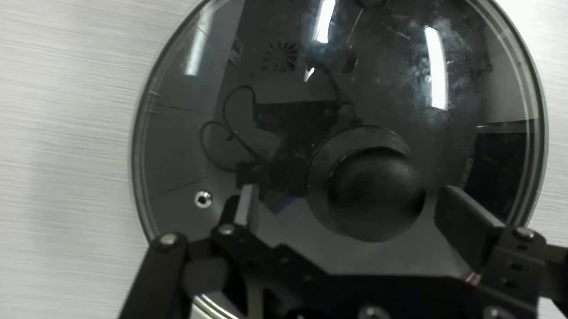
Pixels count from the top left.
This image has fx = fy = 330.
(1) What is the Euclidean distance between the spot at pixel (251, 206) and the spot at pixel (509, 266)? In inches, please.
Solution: 3.5 inches
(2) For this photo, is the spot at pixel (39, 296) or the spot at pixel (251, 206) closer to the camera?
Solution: the spot at pixel (251, 206)
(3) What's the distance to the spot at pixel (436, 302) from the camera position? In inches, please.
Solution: 3.4 inches
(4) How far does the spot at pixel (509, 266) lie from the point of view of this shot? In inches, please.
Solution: 3.6 inches
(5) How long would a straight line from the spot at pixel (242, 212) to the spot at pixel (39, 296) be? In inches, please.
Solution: 12.0 inches
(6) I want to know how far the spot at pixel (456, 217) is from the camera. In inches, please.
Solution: 5.6 inches
